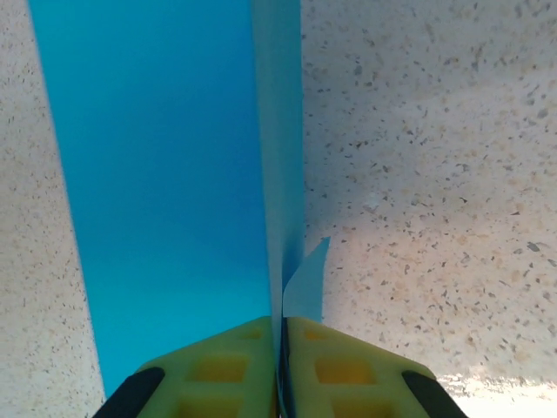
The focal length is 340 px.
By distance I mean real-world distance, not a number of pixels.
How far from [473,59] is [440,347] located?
0.453ft

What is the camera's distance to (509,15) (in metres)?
0.150

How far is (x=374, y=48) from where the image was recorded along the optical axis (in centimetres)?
17.5

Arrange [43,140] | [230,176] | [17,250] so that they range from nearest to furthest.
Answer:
[230,176], [43,140], [17,250]

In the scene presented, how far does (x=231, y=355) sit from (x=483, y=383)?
0.148m

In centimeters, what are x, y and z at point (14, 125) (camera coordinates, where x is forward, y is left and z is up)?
(31.3, 24.6, 7.7)

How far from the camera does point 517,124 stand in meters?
0.150

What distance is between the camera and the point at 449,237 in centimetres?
16.2

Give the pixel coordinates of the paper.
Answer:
[280,157]

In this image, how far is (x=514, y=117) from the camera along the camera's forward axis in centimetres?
15.0

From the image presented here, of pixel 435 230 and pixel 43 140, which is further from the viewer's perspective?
pixel 43 140

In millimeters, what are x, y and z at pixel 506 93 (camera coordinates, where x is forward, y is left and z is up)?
(151, -103, 52)

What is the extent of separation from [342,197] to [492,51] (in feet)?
0.315

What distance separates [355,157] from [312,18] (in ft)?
0.270

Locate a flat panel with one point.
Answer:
(157, 174)

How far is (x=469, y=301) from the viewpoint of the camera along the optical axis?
0.159 metres

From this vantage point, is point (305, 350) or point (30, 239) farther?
point (30, 239)

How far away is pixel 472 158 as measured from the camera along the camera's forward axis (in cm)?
15.8

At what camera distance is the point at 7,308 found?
32.5cm
